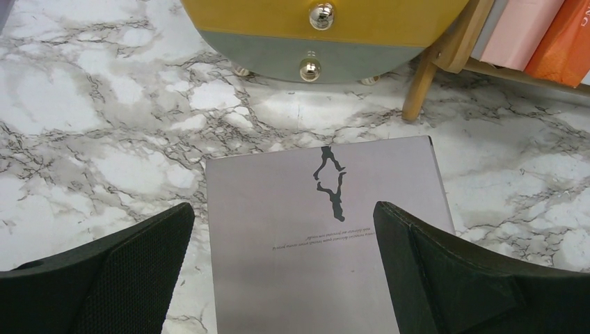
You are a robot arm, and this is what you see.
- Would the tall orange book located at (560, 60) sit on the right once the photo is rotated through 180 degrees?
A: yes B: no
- B
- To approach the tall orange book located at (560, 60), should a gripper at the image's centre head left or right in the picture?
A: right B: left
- A
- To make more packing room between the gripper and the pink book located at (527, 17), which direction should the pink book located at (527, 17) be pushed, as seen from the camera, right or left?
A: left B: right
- B
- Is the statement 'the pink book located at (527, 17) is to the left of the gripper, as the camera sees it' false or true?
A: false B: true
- A
